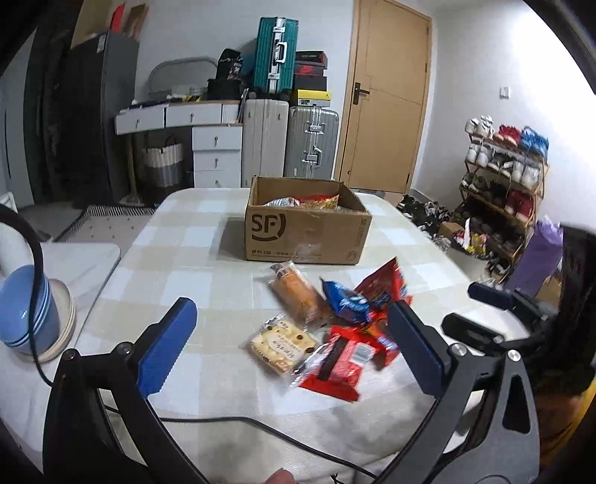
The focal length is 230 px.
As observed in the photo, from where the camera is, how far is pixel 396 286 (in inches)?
11.18

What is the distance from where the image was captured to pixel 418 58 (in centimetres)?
189.4

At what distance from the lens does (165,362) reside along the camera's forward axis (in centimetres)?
6.8

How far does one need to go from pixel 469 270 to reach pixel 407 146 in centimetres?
212.5

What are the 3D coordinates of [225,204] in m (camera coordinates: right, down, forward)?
(-0.177, -0.081, 0.596)

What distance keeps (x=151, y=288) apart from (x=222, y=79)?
1.599 metres

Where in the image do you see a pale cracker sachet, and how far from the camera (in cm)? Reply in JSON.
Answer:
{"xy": [281, 344], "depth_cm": 23.2}

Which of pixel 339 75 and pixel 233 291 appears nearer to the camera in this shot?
pixel 233 291

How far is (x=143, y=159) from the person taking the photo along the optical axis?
1.489 meters

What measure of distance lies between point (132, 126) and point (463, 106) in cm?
320.3

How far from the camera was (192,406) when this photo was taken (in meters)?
0.166

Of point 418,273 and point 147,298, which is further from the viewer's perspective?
point 418,273

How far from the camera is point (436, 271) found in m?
0.418

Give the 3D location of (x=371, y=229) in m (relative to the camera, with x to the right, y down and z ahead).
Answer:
(0.206, -0.015, 0.563)

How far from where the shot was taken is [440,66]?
187.2 centimetres

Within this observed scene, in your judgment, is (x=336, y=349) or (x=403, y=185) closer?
(x=336, y=349)

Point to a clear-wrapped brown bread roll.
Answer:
[298,294]

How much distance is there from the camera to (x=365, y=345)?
22.9 centimetres

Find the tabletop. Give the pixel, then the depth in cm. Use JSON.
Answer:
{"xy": [194, 238], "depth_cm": 43.3}

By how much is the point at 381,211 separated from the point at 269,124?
1180 millimetres
